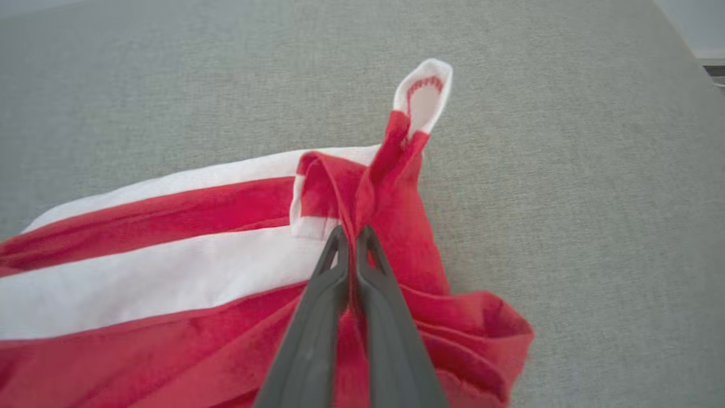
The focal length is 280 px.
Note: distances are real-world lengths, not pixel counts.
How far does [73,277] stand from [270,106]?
14.7 centimetres

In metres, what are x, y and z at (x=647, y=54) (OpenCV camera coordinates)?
(0.242, -0.125, 0.219)

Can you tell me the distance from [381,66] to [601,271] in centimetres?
19.2

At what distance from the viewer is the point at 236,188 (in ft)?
0.505

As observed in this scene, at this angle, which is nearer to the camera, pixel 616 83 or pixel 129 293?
pixel 129 293

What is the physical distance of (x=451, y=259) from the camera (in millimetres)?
156

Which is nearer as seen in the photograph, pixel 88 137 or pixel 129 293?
pixel 129 293

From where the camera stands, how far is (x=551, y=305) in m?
0.150

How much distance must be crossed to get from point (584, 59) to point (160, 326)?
336 mm

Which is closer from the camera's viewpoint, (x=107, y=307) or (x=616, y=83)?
(x=107, y=307)

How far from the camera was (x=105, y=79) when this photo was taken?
201mm

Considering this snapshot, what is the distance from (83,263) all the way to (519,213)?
248 millimetres

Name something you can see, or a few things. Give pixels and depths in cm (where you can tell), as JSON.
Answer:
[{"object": "garment", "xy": [170, 272], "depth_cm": 14.3}, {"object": "cloth", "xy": [351, 232]}]

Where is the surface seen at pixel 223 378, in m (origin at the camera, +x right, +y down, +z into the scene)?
(-0.062, 0.079, 0.122)

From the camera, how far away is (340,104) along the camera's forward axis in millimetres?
188

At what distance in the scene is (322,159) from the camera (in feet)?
0.437

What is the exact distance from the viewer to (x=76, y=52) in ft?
0.710

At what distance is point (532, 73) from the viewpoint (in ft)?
0.662
